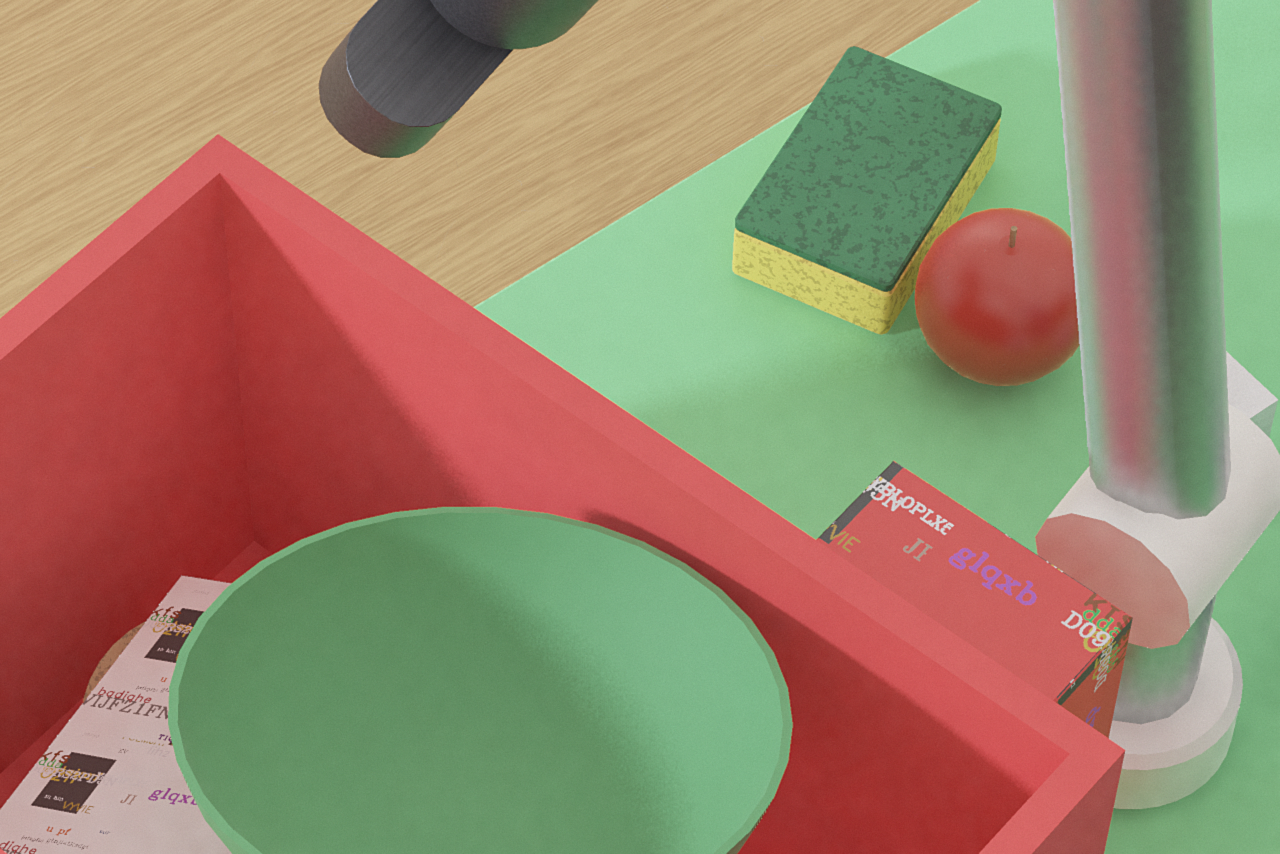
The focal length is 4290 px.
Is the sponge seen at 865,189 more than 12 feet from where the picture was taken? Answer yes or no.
no
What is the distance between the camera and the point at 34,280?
8.1 feet
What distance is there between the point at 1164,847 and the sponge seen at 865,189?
1.0 feet
